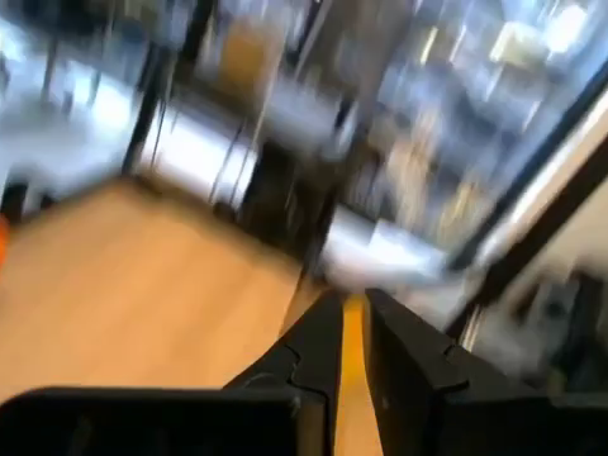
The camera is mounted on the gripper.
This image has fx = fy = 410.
[request] What's the distance to the spot at pixel (500, 380) from the camera position, in cm?
[reply] 6
[request] What's the distance to the spot at pixel (532, 143) from the camera position, in cm?
[reply] 238
[request] What's the distance to the spot at pixel (200, 44) from the camera position, in cm?
[reply] 228
[request] What's the distance to the spot at pixel (141, 227) from the camera position, in cm?
[reply] 71
[request] What's the distance to the spot at pixel (74, 98) from the camera position, in cm?
[reply] 257
